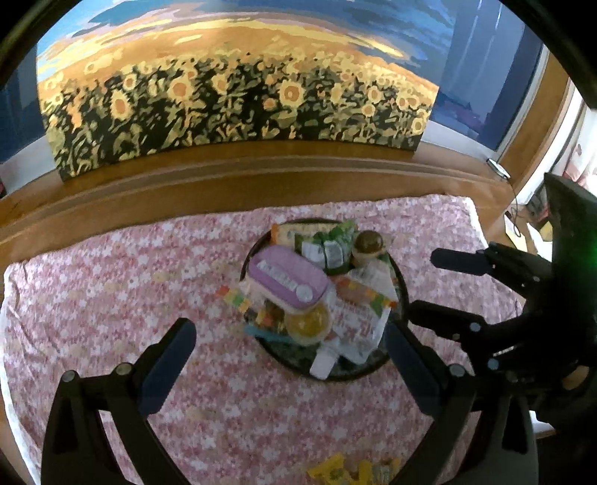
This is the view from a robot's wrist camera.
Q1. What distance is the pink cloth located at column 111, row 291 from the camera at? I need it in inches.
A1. About 7 inches

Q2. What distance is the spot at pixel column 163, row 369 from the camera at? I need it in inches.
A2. About 3 inches

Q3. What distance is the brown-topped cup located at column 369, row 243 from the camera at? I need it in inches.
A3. About 8 inches

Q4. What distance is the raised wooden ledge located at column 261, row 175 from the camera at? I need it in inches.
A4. About 9 inches

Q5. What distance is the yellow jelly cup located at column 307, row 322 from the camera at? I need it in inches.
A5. About 7 inches

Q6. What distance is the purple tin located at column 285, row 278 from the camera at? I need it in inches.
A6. About 6 inches

